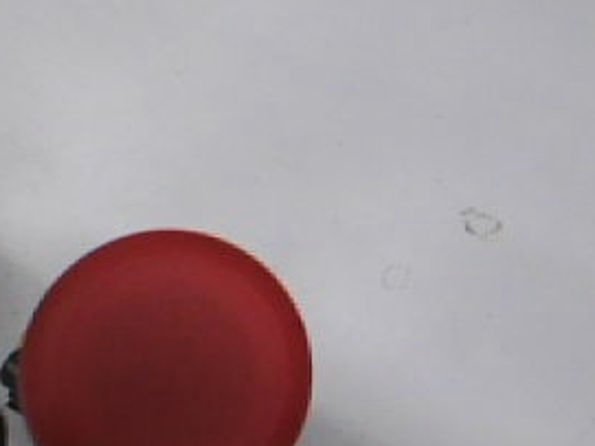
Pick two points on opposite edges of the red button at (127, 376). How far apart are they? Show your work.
True size ≈ 3.8 cm
Edges: (20, 376), (310, 376)
Size in pixels = 310 − 20 = 290 px
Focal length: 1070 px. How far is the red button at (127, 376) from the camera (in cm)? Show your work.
Distance from the camera = focal length × true size ÷ size in pixels = 1070 × 3.8 ÷ 290 = 14.0 cm
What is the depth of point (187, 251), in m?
0.145
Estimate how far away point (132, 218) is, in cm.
21.8
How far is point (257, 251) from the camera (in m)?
0.223
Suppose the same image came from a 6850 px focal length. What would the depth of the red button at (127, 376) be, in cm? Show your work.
Distance from the camera = focal length × true size ÷ size in pixels = 6850 × 3.8 ÷ 290 = 89.8 cm
